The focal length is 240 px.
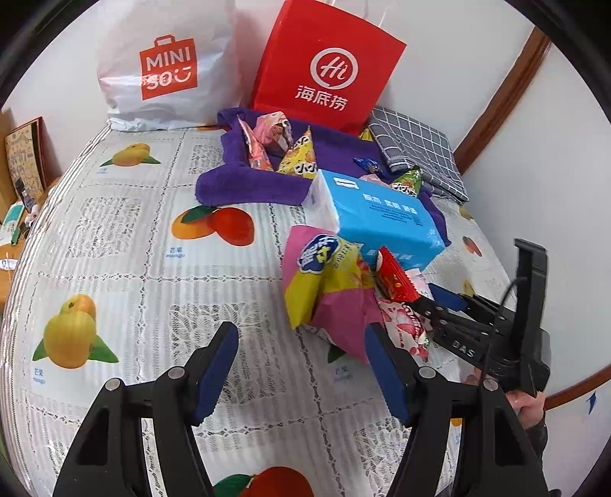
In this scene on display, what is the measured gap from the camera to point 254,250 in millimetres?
214

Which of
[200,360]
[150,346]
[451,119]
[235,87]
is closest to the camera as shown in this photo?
[200,360]

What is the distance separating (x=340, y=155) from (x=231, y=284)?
32.9 centimetres

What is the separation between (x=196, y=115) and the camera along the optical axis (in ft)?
0.965

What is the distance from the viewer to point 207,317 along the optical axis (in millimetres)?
163

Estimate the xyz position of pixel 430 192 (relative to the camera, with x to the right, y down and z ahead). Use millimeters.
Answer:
(239, -134, 374)

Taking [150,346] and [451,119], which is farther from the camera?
[451,119]

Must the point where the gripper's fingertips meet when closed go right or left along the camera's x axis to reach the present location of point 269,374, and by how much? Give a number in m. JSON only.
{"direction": "left", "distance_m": 0.023}

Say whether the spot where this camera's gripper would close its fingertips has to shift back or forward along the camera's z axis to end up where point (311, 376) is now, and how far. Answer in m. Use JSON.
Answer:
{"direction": "forward", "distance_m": 0.030}

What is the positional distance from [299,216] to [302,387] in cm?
17.8

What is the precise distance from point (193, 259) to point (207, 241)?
2.3cm

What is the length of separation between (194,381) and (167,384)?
1.0cm

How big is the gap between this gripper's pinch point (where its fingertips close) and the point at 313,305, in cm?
3.5

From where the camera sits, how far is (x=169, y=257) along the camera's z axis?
179mm

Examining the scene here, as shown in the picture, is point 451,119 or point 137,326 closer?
point 137,326

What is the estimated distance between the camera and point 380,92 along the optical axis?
0.344 meters

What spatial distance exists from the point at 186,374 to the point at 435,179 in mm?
544

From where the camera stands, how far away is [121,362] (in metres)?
0.117

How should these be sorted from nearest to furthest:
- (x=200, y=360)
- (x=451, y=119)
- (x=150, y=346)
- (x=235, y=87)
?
(x=200, y=360), (x=150, y=346), (x=235, y=87), (x=451, y=119)

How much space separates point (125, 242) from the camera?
0.168m

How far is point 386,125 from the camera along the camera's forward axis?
45.8 centimetres

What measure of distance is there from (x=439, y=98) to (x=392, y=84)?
167 millimetres

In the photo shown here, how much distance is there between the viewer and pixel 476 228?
0.487 m

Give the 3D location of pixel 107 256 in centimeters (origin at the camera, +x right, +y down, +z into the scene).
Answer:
(-17.1, -0.8, 15.4)

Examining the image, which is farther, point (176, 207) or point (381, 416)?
point (176, 207)

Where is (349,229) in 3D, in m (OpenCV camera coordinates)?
(0.040, -0.030, 0.193)

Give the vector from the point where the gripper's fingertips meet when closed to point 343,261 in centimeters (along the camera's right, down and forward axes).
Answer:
(2.9, -3.7, 3.1)
